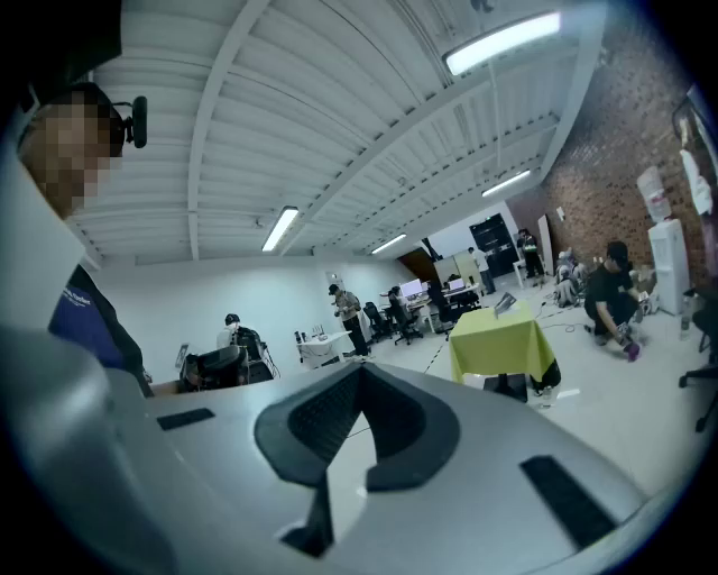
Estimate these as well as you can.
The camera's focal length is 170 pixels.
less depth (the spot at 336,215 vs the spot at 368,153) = the spot at 368,153
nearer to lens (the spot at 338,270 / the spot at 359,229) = the spot at 359,229
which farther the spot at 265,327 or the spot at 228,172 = the spot at 265,327
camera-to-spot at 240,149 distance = 2.92 metres
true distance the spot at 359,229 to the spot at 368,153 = 5.02 metres
